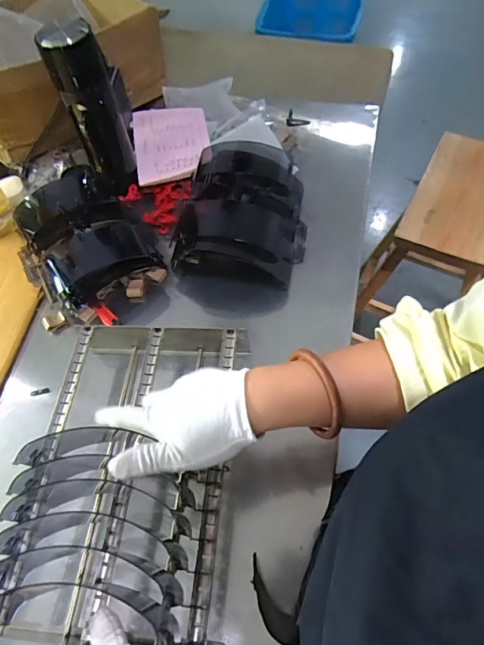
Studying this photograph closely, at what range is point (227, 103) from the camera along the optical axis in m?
0.81

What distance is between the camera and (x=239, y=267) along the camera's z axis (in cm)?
57.8

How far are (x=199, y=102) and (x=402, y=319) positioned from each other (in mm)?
628

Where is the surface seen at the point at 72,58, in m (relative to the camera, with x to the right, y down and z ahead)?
(-0.222, -0.346, 0.561)

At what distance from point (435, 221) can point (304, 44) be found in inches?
41.56

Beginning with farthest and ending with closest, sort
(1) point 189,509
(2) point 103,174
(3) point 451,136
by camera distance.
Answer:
1. (3) point 451,136
2. (2) point 103,174
3. (1) point 189,509

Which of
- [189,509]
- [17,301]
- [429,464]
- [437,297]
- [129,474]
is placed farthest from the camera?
[437,297]

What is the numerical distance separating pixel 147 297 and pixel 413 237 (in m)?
0.53

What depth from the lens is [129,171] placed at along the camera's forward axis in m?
0.72

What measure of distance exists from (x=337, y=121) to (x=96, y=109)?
20.89 inches

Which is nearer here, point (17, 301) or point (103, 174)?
point (17, 301)

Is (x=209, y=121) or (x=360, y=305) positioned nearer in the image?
(x=209, y=121)

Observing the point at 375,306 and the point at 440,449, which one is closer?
the point at 440,449

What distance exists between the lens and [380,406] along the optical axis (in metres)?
0.33

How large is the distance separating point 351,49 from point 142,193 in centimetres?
111.9

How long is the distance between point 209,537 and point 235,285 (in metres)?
0.34

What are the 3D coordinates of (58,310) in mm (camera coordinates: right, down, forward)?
(-257, -17, 599)

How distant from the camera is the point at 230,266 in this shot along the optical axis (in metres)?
0.58

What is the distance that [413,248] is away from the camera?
84.5cm

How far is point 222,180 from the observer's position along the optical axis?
605 millimetres

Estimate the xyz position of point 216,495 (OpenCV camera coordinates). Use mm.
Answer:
(-24, 164, 404)

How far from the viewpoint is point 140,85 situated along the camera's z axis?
0.90 m

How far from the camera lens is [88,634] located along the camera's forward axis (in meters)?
0.35
